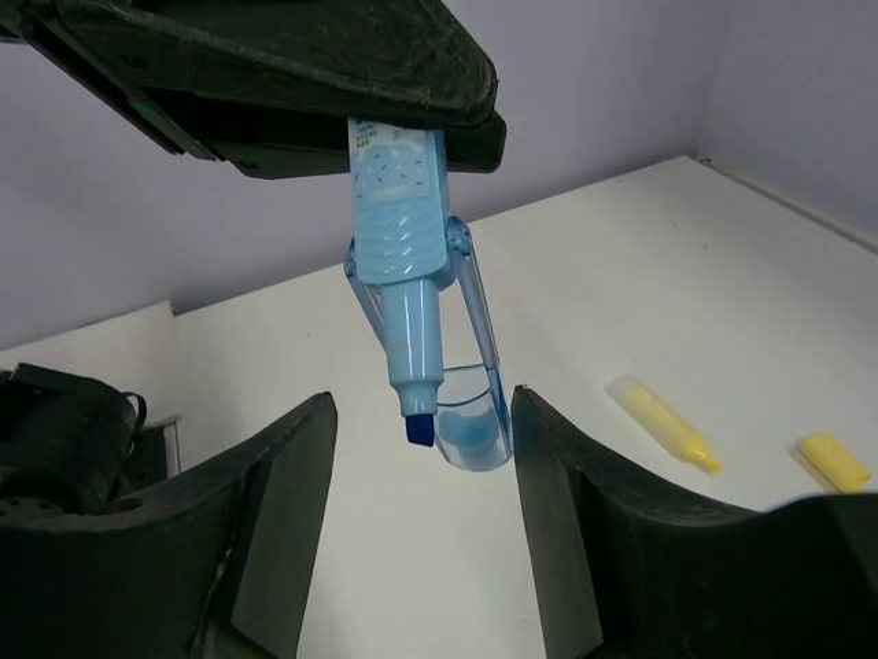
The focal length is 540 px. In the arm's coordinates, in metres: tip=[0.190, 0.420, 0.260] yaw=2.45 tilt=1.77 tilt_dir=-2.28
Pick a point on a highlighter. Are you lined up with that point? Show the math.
Highlighter: pixel (405, 234)
Spot straight below the gripper: (422, 403)
Offset right in the image ≈ 0.003 m
Offset up in the image ≈ -0.011 m (measured in the arm's xy plane; from this camera angle, the point appears above the landing spot)
Image right, in the arm's axes = (cos(yaw), sin(yaw)) = (cos(2.45), sin(2.45)) = (-0.770, 0.638)
Image up, in the arm's axes = (-sin(yaw), cos(yaw)) = (-0.638, -0.770)
Move = offset right * image right + offset up * image up = 0.003 * (-0.770, 0.638) + (-0.011) * (-0.638, -0.770) = (0.005, 0.010) m
Goal = tip + move = (0.190, 0.420) + (0.005, 0.010) = (0.195, 0.430) m
Distance to move = sqrt(0.005^2 + 0.010^2) = 0.011 m
Lined up (within 0.02 m)? 0.011 < 0.02, so yes
